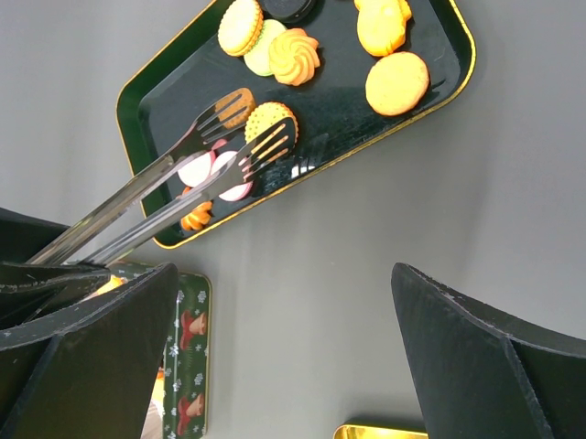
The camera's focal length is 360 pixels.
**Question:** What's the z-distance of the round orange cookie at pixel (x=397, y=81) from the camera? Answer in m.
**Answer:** 0.246m

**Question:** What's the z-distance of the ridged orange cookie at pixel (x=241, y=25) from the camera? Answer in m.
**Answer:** 0.301m

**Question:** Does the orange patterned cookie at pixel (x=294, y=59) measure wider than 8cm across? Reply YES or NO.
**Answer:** NO

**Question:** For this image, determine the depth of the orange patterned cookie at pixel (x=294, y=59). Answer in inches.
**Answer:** 10.8in

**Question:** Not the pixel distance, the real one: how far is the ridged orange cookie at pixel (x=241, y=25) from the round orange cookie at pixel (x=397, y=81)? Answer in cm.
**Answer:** 14.6cm

